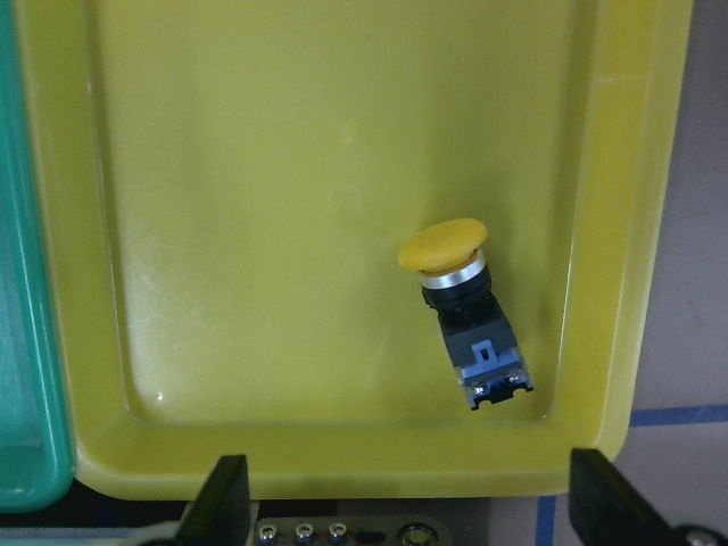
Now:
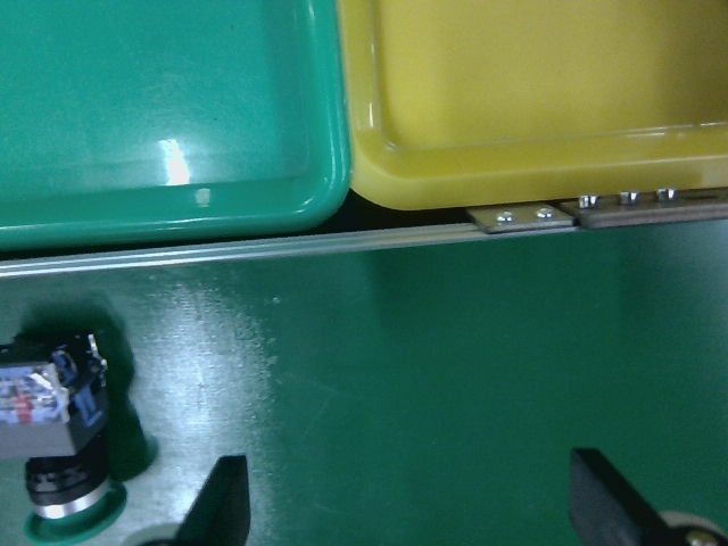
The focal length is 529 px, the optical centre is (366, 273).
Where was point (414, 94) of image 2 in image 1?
[158, 378]
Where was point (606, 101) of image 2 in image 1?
[337, 397]
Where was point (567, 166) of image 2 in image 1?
[280, 471]
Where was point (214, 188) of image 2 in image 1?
out of view
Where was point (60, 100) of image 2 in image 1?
out of view
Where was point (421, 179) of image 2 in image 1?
[143, 474]
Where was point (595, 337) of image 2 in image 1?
out of view
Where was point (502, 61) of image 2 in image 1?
[240, 357]
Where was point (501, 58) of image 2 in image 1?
[239, 355]
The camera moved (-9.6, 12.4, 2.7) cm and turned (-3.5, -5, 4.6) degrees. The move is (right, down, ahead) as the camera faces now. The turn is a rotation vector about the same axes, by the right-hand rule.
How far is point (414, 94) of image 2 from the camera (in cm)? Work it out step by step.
Same point in image 1: (158, 378)
Lens distortion: small
Without the rotation = (158, 378) rotated by (3.5, 5, -4.6) degrees = (219, 356)
Disparity in y = 356 − 94 = 262 px
Pixels from centre = 356 − 273 = 83 px
Depth = (focal length × move down − pixels from centre × move ahead) / disparity = (529 × 12.4 − 83 × 2.7) / 262 = (6559.6 − 224.1) / 262 = 6335.5 / 262 = 24.2 cm
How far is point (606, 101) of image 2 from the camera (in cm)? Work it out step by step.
Same point in image 1: (337, 397)
Lens distortion: small
Without the rotation = (337, 397) rotated by (3.5, 5, -4.6) degrees = (392, 363)
Disparity in y = 363 − 101 = 262 px
Pixels from centre = 363 − 273 = 90 px
Depth = (focal length × move down − pixels from centre × move ahead) / disparity = (529 × 12.4 − 90 × 2.7) / 262 = (6559.6 − 243) / 262 = 6316.6 / 262 = 24.1 cm
